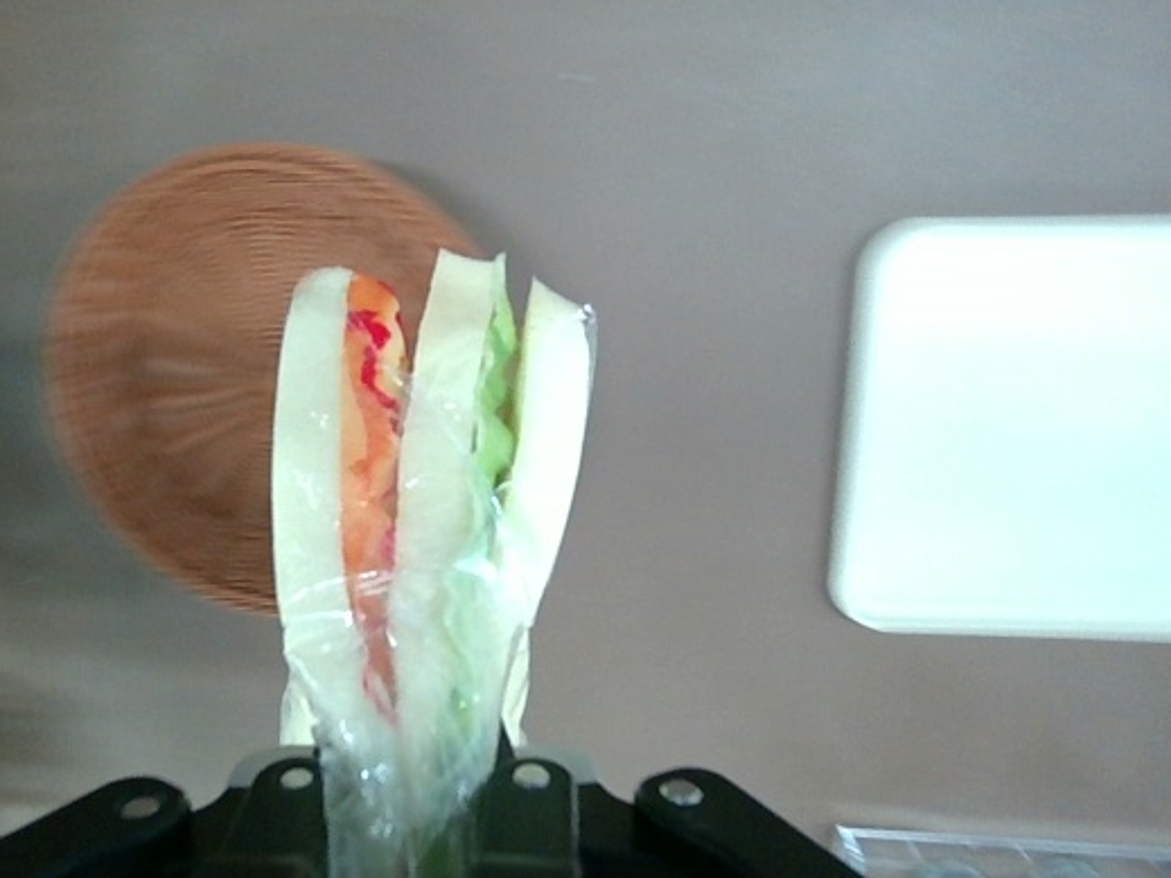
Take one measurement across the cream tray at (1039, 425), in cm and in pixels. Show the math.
Real span: about 27.3 cm
Opposite edges: (1017, 217), (1017, 635)
Span in the image = 635 - 217 = 418 px
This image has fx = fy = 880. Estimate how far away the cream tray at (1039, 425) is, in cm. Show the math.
Distance from the camera = focal length * real span / span in the image = 880 * 27.3 / 418 = 57.5 cm
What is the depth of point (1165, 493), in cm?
54.5
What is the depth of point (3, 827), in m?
0.71
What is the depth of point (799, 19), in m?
0.49
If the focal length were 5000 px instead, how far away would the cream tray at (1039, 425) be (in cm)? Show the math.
Distance from the camera = focal length * real span / span in the image = 5000 * 27.3 / 418 = 326.6 cm
